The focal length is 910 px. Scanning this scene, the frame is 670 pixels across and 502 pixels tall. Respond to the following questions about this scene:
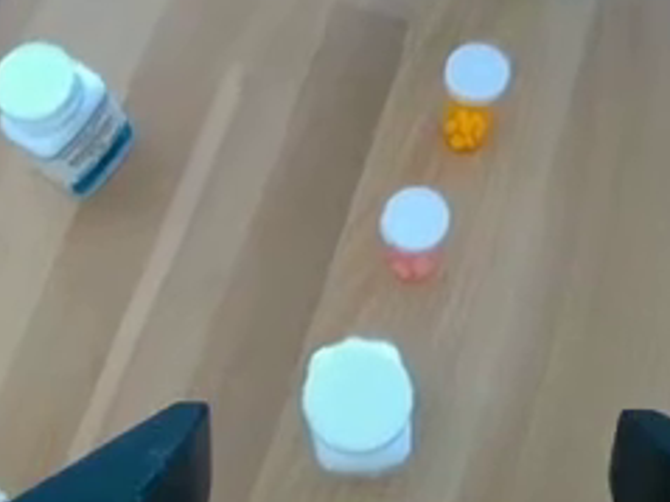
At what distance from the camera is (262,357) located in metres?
0.465

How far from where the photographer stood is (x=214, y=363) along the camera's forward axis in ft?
1.526

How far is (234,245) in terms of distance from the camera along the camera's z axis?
484mm

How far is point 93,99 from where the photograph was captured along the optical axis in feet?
1.459

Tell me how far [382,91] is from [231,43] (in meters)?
0.091

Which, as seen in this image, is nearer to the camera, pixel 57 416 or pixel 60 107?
pixel 60 107

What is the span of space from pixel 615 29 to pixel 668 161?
0.246 ft

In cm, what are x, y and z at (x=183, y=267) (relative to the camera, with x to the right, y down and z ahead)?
(-8.0, 0.9, 48.2)

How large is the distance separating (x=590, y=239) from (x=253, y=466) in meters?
0.197

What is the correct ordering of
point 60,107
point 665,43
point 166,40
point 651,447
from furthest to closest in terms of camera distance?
point 166,40 → point 665,43 → point 60,107 → point 651,447

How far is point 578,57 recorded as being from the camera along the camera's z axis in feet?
1.507

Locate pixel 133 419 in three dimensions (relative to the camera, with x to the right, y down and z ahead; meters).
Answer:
(-0.103, 0.086, 0.459)

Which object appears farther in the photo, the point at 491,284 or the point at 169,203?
the point at 169,203

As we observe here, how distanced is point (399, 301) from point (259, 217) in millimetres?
104

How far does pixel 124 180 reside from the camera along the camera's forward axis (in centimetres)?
49.9

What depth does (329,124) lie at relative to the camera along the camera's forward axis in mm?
502

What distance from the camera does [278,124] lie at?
50.4 centimetres

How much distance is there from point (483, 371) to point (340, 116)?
17.0 centimetres

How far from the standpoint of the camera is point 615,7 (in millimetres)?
467

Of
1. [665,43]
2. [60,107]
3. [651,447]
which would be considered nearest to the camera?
[651,447]

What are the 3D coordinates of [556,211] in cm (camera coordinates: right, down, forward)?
(10.6, -1.8, 43.5)

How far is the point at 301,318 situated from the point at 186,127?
0.417 ft

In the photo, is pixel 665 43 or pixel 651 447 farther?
pixel 665 43
